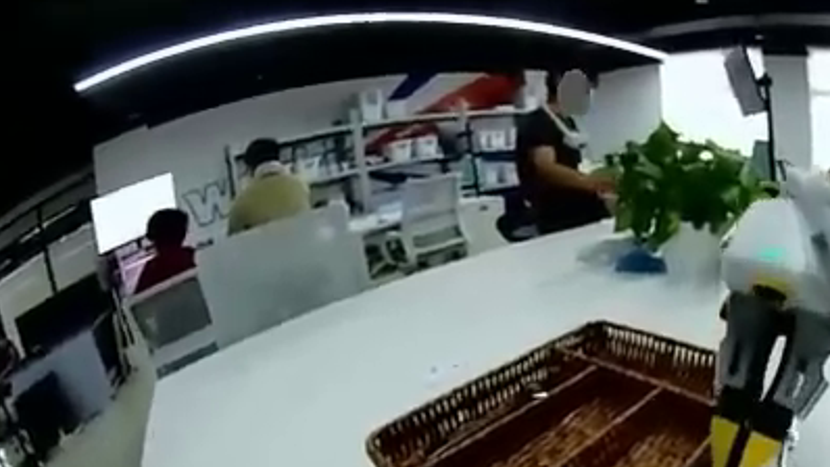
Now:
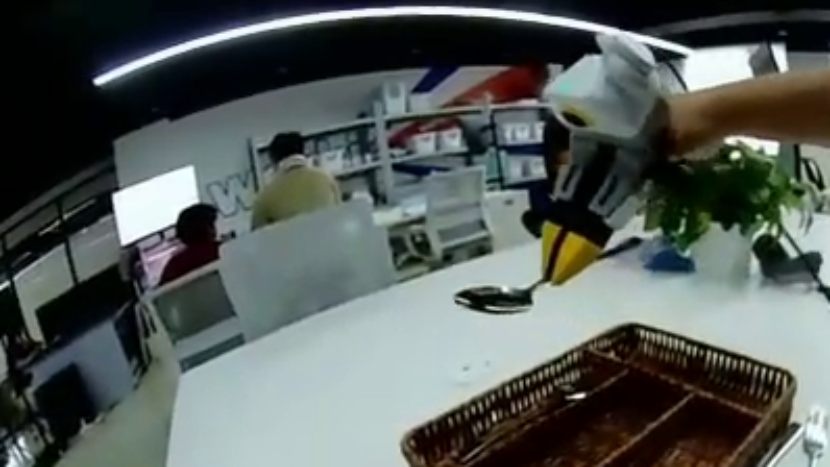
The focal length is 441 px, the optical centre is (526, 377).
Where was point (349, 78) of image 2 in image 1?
[326, 84]
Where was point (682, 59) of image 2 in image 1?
[658, 64]
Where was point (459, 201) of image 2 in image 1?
[435, 207]
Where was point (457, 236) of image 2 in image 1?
[432, 242]
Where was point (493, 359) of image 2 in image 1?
[462, 360]
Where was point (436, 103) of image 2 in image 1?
[413, 109]
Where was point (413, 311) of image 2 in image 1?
[387, 315]
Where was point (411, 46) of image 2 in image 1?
[389, 53]
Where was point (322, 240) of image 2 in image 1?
[295, 246]
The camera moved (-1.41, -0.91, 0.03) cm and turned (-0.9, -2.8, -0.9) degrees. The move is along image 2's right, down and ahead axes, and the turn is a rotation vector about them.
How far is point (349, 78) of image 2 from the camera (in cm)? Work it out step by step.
Same point in image 1: (326, 84)
Lens distortion: too large to triangulate
Estimated depth: about 376.2 cm
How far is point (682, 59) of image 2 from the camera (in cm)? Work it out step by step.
Same point in image 1: (658, 64)
Lens distortion: too large to triangulate
Estimated depth: about 445.2 cm
